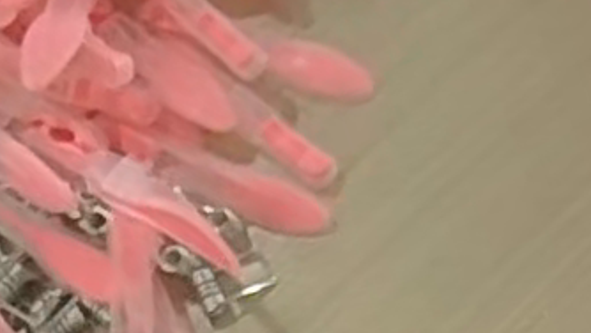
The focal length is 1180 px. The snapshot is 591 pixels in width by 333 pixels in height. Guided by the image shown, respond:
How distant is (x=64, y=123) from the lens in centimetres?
36.2

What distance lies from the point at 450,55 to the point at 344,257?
7.3 cm

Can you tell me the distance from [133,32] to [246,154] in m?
0.052

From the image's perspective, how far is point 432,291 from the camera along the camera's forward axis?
1.131 ft

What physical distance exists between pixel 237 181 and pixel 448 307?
0.073 metres

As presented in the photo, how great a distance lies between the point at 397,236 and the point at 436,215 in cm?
1.3

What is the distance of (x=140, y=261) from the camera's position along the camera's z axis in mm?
346

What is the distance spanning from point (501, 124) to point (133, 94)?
11.3 centimetres

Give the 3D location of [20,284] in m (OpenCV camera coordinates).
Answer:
(-0.080, 0.035, 0.358)

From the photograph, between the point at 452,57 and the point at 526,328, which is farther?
the point at 452,57

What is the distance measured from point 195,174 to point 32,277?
5.7 centimetres

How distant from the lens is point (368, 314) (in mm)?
345

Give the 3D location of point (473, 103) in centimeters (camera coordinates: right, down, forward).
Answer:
(5.5, -1.9, 36.3)

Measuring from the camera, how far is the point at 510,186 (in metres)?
0.350

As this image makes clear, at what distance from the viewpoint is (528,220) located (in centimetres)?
34.6

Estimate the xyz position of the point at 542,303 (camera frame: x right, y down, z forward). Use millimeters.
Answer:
(71, 40, 336)

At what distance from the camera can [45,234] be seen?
350 millimetres

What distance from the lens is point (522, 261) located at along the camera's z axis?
34.2 centimetres

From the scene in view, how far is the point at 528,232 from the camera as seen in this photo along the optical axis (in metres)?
0.345

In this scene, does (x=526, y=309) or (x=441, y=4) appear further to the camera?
(x=441, y=4)
